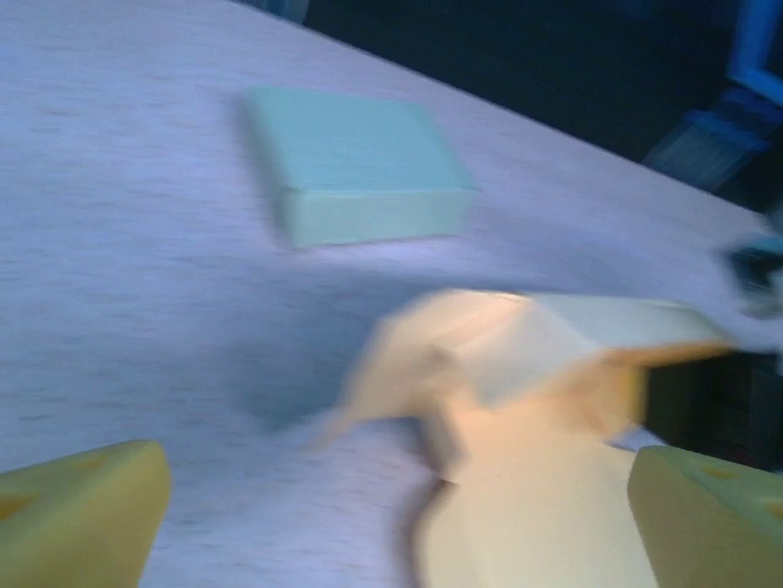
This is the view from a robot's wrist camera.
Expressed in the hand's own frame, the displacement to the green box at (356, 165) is 3.0 cm to the left, 0.2 cm up and 26.4 cm forward.
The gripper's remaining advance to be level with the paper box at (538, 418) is 18.1 cm.
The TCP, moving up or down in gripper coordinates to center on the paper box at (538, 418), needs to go 14.7 cm down.
